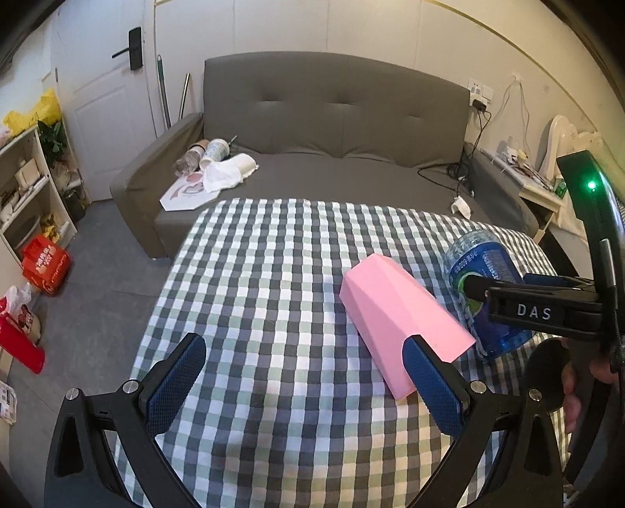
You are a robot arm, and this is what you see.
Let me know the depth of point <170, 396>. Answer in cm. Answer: Point <170, 396> sits about 7.0 cm away.
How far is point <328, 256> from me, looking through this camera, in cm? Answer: The camera is 23.9 cm from point <328, 256>.
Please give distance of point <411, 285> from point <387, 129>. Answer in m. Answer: They're about 0.924 m apart.
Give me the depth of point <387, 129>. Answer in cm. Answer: About 82.1 cm.
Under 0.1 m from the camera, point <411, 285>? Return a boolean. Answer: False
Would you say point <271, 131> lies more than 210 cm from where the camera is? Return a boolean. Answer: False
